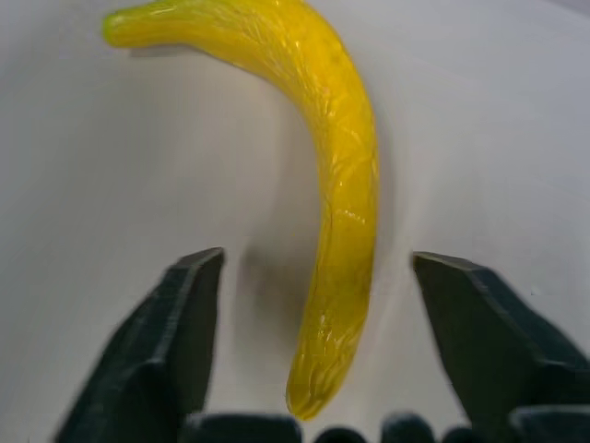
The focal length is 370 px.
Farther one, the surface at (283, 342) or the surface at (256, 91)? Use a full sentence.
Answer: As for the surface at (283, 342) and the surface at (256, 91), the farther away is the surface at (256, 91).
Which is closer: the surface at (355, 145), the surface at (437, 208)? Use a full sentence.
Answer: For the surface at (355, 145) versus the surface at (437, 208), closer to the camera is the surface at (355, 145).
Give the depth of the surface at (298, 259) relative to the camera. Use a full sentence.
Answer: From the lens, the surface at (298, 259) is about 122 mm away.
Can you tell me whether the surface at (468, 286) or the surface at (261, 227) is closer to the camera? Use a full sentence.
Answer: Out of the surface at (468, 286) and the surface at (261, 227), closest to the camera is the surface at (468, 286).
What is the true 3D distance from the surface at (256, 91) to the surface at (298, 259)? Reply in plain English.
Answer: Straight-line distance, the surface at (256, 91) to the surface at (298, 259): 68 mm.
